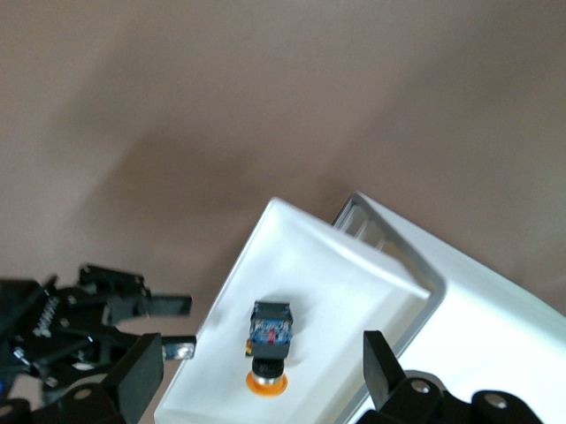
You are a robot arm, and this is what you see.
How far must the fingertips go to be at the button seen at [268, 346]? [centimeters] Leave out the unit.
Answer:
14.1
